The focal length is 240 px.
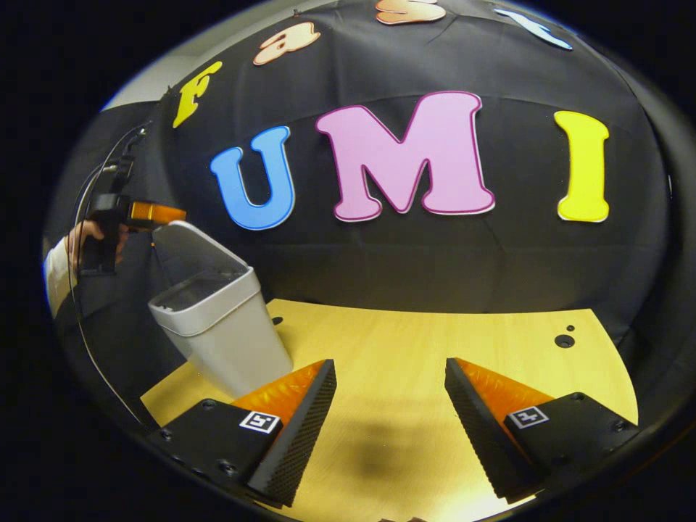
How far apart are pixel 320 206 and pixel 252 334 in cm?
33.8

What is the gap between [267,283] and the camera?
0.73 metres

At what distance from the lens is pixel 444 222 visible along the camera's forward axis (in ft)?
1.34

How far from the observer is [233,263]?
1.331 ft

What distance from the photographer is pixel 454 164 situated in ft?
1.12

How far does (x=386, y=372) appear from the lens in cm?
40.4

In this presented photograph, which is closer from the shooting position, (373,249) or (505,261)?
(505,261)

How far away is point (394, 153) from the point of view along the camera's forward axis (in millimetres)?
378

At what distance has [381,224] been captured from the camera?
469 millimetres

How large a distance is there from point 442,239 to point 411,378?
0.32 m

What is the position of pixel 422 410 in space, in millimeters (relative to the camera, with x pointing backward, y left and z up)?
(-294, -113, -283)

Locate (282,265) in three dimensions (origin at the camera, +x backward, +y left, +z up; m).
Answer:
(-0.666, 0.195, -0.015)

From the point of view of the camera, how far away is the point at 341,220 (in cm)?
50.6

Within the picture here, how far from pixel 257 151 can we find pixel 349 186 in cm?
29.2

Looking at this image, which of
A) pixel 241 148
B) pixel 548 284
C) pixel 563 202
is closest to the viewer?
pixel 563 202

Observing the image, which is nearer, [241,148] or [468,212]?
[468,212]

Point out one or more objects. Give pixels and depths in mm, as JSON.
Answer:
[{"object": "desktop", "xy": [436, 363], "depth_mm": 391}, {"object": "garbage bin", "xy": [218, 326], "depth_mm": 321}]

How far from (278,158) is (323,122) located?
0.15 m
